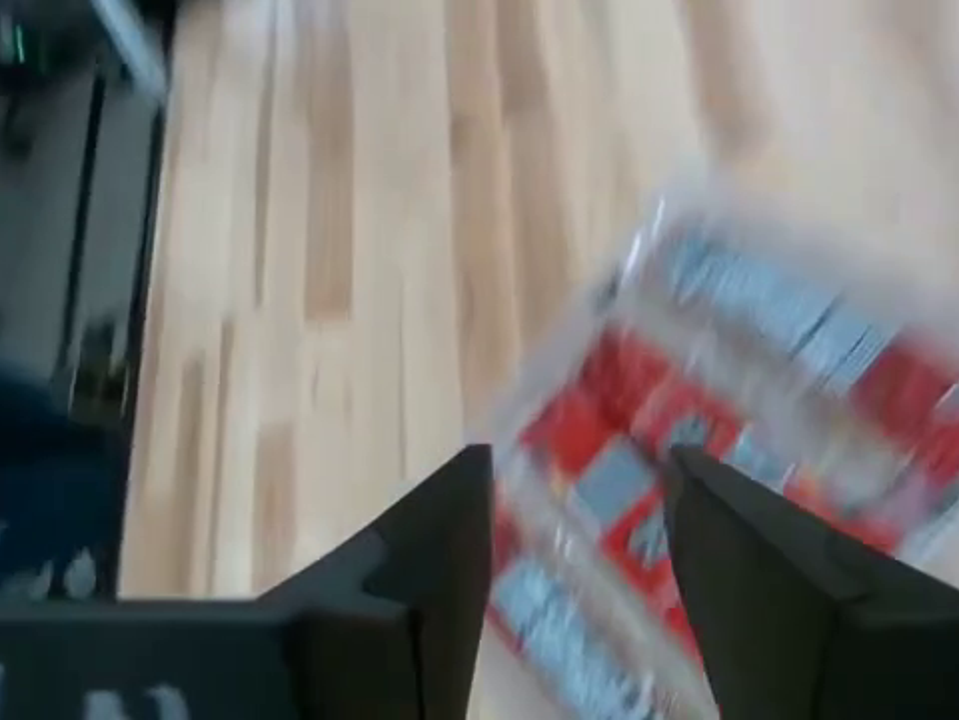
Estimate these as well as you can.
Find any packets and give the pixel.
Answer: (732, 441)
